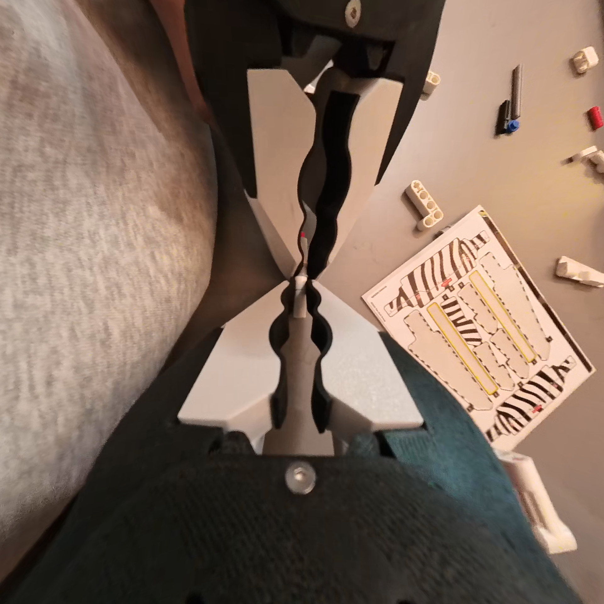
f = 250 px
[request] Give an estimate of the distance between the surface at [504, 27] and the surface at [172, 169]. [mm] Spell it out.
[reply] two hundred sixty-four millimetres
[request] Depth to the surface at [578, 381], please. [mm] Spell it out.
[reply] one hundred eighty millimetres
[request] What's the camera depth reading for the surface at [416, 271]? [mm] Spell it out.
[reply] one hundred seventy-one millimetres
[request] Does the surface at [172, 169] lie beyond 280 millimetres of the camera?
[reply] no
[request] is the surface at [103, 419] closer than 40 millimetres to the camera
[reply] no
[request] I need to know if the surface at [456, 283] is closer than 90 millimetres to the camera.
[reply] no
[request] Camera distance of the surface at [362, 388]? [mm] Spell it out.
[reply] seventy-two millimetres
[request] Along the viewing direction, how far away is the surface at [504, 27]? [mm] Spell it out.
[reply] one hundred eighty-eight millimetres
